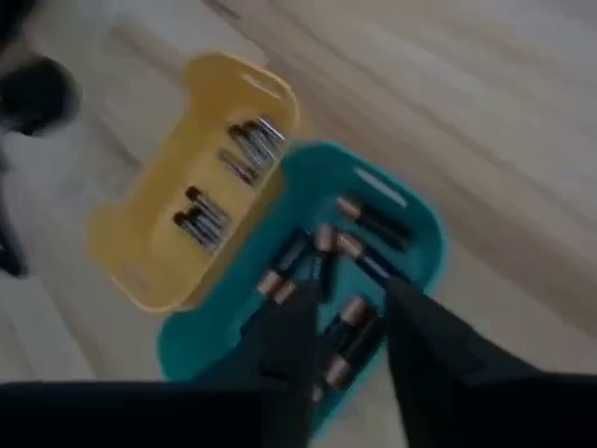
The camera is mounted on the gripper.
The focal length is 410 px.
How far ahead of your fingertips is the batteries located at (352, 312), counting only the way the gripper faces, in millimeters?
Answer:
107
The batteries located at (352, 312), left of the hand or right of it?
Answer:
right
Is moving up or moving down in the wrist cam view what aims the gripper at the batteries located at (352, 312)?
Answer:
down
